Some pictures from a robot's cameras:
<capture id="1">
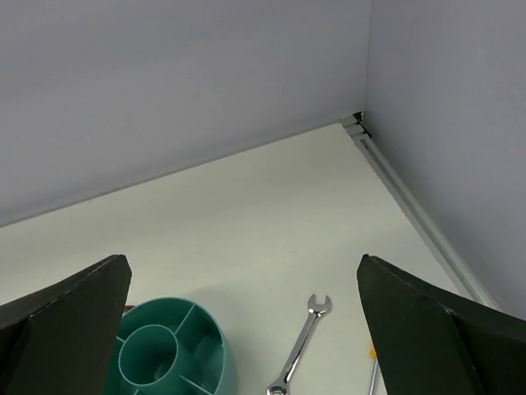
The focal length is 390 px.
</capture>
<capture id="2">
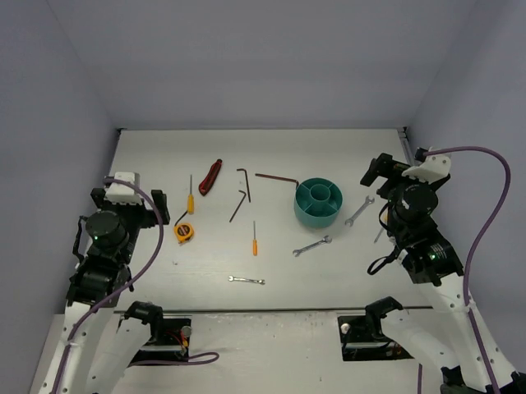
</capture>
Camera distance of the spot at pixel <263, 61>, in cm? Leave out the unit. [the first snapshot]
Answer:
63.0
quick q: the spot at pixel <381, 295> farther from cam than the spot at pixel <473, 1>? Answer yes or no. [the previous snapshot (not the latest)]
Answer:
no
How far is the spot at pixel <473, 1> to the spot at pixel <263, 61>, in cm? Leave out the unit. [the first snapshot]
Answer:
30.5
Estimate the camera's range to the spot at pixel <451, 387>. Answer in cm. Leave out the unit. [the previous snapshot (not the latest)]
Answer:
8.2
